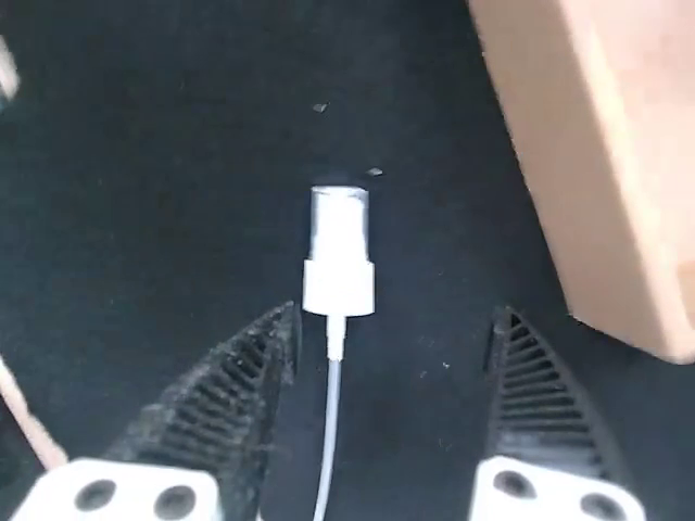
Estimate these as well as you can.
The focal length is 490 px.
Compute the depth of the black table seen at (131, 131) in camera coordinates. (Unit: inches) Somewhere near 6.4 in.
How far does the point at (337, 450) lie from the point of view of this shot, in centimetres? Somewhere near 18.6 cm.
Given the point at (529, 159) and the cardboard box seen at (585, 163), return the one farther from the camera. The point at (529, 159).
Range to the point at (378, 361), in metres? The point at (378, 361) sits about 0.183 m away.
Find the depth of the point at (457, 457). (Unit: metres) 0.191 m from the camera.
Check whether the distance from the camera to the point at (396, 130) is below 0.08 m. Nope.
